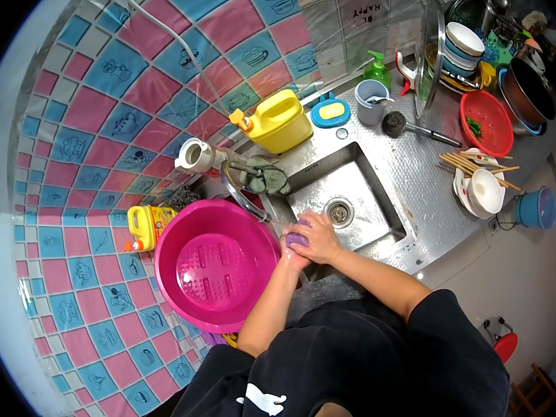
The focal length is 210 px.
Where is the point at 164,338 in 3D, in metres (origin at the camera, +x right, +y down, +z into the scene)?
(-0.384, 0.423, 0.534)

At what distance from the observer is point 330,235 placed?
0.50 meters

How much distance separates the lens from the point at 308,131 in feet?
1.87

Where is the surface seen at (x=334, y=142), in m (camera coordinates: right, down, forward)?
(0.162, -0.194, 0.587)

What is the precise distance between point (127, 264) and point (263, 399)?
0.63 metres

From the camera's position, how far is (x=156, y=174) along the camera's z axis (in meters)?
0.56

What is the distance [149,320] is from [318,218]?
0.62 meters

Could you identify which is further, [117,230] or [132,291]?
[117,230]

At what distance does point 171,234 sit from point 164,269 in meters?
0.11

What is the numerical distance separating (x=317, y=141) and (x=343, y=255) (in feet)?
1.12

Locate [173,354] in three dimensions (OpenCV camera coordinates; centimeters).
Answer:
(-35.5, 47.8, 52.0)

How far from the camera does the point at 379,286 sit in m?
0.37

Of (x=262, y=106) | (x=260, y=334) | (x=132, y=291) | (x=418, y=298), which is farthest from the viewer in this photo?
(x=132, y=291)

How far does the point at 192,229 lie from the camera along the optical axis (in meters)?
0.74

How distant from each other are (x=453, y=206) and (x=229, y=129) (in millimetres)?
699

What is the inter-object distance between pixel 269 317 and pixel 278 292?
2.53 inches

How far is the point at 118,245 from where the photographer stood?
0.57m

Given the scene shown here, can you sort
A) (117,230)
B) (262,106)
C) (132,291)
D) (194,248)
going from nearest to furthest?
(262,106), (132,291), (117,230), (194,248)

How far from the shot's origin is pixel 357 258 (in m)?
0.45

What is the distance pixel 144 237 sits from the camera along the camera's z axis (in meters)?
0.60

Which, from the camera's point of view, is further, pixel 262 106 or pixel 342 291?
pixel 342 291

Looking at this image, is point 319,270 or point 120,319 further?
point 319,270

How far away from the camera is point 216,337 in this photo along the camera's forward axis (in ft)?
2.25
